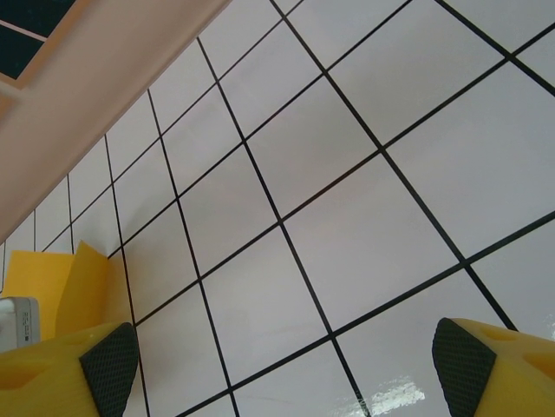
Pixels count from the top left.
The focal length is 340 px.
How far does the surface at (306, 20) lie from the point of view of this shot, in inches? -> About 13.4 in.
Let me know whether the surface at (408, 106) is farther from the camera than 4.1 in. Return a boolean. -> True
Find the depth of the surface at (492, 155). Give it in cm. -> About 21.7 cm.
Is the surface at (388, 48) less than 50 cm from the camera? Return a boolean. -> True
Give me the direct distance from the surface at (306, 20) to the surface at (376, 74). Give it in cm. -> About 11.3 cm.
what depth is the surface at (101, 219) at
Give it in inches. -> About 17.7 in.
